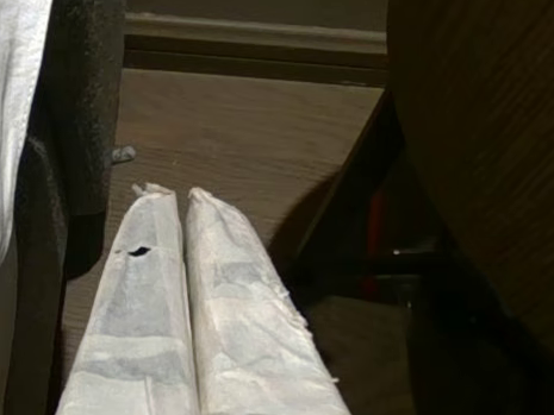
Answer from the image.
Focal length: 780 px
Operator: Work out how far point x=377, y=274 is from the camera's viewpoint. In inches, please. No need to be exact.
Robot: 30 inches.
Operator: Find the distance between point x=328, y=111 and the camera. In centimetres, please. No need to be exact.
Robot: 83 centimetres.
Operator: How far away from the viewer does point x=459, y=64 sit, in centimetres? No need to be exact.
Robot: 30 centimetres.
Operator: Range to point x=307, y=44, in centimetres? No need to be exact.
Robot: 79 centimetres.
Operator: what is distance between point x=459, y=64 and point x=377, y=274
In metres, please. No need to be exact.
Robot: 0.47 metres.
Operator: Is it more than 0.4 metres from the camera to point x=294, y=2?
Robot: Yes.
